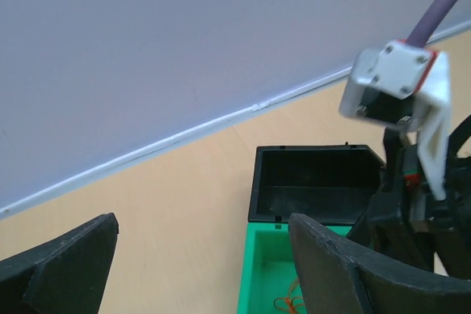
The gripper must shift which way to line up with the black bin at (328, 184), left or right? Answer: From the hand's current position, the black bin at (328, 184) is to the right.
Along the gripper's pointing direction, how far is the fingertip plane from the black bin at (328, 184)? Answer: The forward distance from the fingertips along the tool axis to the black bin at (328, 184) is 8.0 inches.
